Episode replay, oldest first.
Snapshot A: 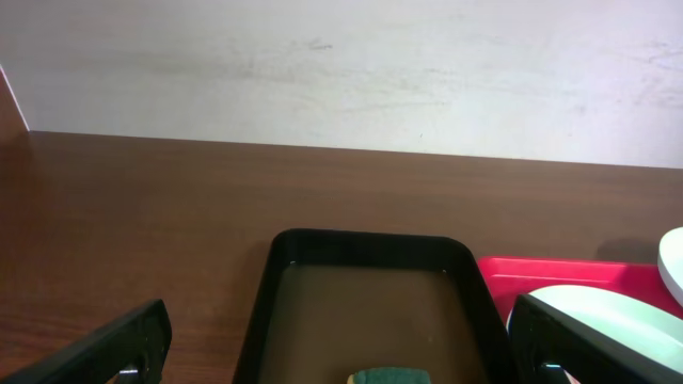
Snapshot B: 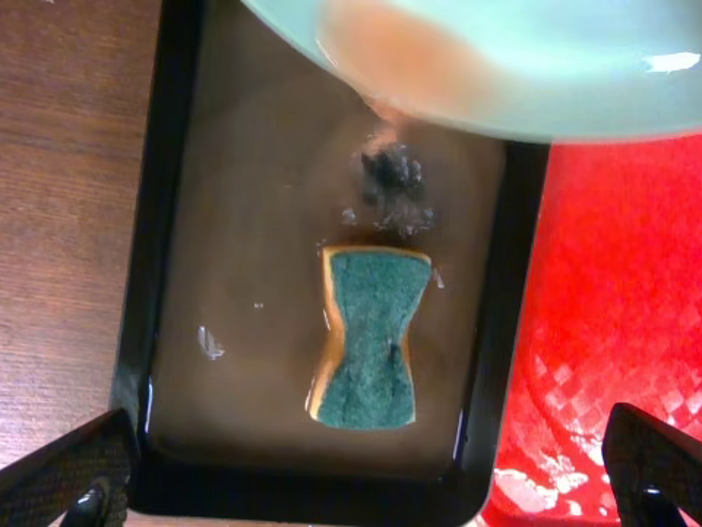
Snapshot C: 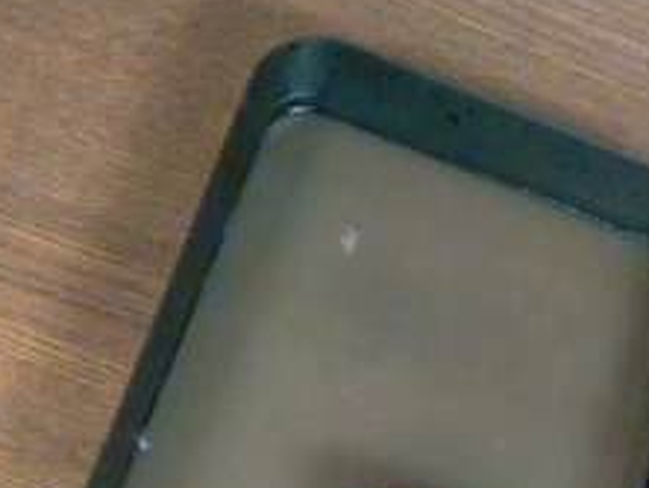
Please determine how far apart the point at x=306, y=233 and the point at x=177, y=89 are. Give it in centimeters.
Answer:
7.3 centimetres
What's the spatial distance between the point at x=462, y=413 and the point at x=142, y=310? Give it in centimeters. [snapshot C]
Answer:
About 11.7 centimetres apart.
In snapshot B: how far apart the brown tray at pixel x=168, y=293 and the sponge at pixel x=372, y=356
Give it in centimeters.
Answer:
Roughly 10.9 centimetres in a straight line.
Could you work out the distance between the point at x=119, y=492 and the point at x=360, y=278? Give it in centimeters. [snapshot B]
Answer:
Somewhere around 15.6 centimetres.
